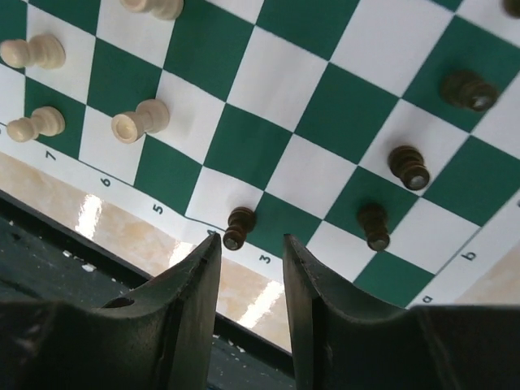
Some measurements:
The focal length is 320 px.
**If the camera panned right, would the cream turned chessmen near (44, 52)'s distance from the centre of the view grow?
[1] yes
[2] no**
[1] yes

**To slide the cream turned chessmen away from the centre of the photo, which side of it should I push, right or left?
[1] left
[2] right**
[2] right

